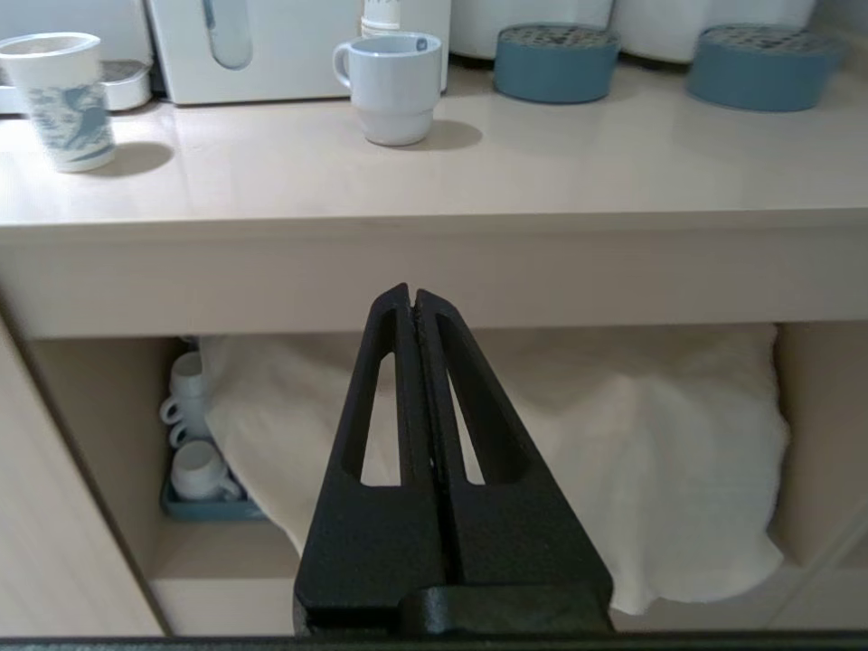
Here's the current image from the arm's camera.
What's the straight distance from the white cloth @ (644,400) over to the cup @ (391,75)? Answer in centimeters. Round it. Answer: 46 cm
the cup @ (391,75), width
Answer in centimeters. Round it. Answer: 7 cm
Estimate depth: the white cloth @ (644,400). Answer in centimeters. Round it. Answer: 67 cm
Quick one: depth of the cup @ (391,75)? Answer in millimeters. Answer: 456 mm
